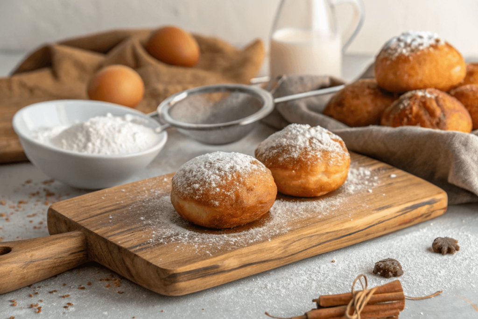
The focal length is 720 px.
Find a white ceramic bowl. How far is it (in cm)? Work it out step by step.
Pixel: (73, 160)
Edges: (13, 124), (149, 163)
Apparent size = √((149 - 13)² + (163 - 124)²) = 141 px
True size ≈ 11.6 cm
Depth = focal length · true size / apparent size = 720 · 11.6 / 141 = 59.2 cm
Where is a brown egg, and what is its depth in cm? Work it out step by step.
Pixel: (117, 86)
Edges: (89, 83), (144, 88)
Apparent size = √((144 - 89)² + (88 - 83)²) = 55 px
True size ≈ 5.6 cm
Depth = focal length · true size / apparent size = 720 · 5.6 / 55 = 73.3 cm
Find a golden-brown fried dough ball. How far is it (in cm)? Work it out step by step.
Pixel: (418, 63)
Edges: (375, 64), (464, 63)
Apparent size = √((464 - 375)² + (64 - 63)²) = 89 px
True size ≈ 7.8 cm
Depth = focal length · true size / apparent size = 720 · 7.8 / 89 = 63.1 cm
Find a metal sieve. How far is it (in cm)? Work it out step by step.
Pixel: (222, 110)
Edges: (151, 116), (342, 87)
Apparent size = √((342 - 151)² + (116 - 87)²) = 193 px
True size ≈ 18.9 cm
Depth = focal length · true size / apparent size = 720 · 18.9 / 193 = 70.5 cm
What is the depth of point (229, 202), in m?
0.490
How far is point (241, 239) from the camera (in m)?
0.486
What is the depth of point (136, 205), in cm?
52.8
